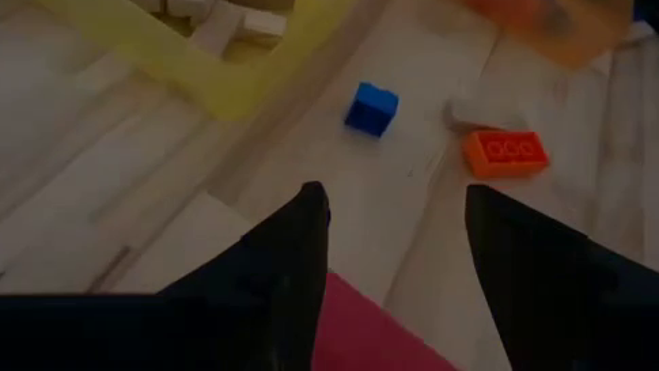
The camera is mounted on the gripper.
> Which word wrongly describes where the small blue cube @ (375, 103) is relative to the orange two-stud brick @ (504, 154), left or right?
A: right B: left
A
> Suppose the image is rotated so its left edge becomes the top edge. Would the orange two-stud brick @ (504, 154) be above or below the small blue cube @ (375, 103)?
A: above B: below
B
